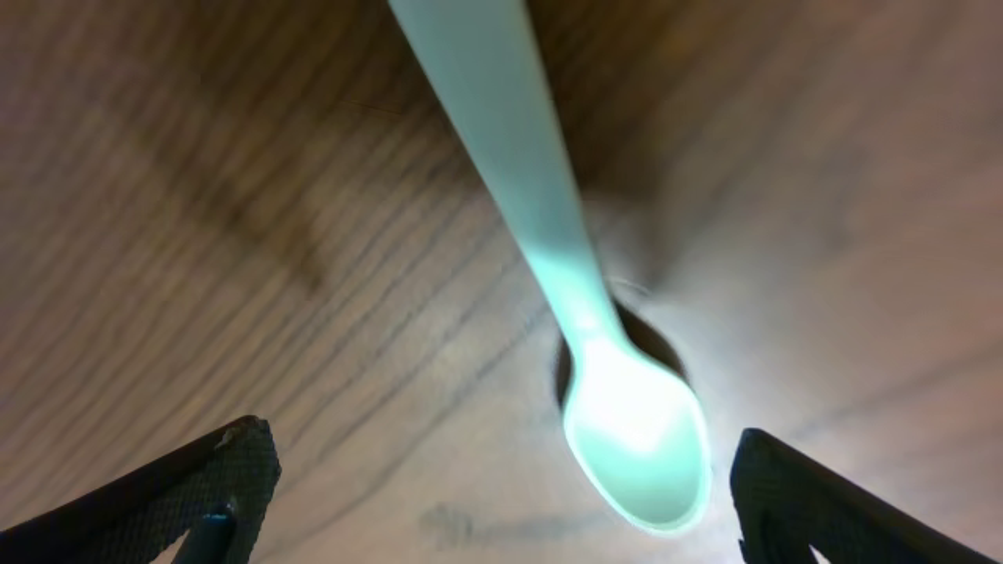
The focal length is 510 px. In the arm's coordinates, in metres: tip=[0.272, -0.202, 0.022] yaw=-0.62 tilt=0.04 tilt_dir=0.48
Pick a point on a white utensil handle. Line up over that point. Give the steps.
White utensil handle: pixel (472, 39)
Going straight down, the gripper lands at: (494, 366)
Offset right in the image ≈ -0.003 m
Offset up in the image ≈ 0.074 m
Image right, in the arm's axes = (cos(yaw), sin(yaw)) = (cos(-0.62), sin(-0.62)) = (0.814, -0.581)
Image up, in the arm's axes = (-sin(yaw), cos(yaw)) = (0.581, 0.814)
Move = offset right * image right + offset up * image up = -0.003 * (0.814, -0.581) + 0.074 * (0.581, 0.814) = (0.041, 0.062) m
Target = tip + move = (0.272, -0.202) + (0.041, 0.062) = (0.313, -0.140) m
Distance to move = sqrt(0.041^2 + 0.062^2) = 0.074 m
Lined up to begin with (within 0.02 m)? 0.074 >= 0.02, so no
